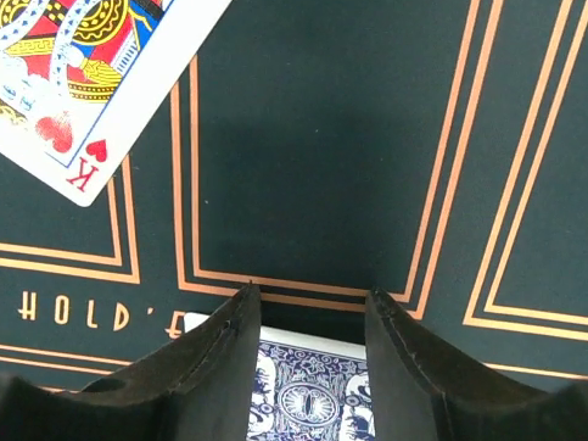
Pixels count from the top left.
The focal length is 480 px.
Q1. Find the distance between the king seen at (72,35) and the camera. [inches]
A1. 4.8

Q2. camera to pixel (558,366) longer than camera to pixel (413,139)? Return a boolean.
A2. true

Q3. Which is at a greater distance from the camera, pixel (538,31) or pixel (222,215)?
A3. pixel (222,215)

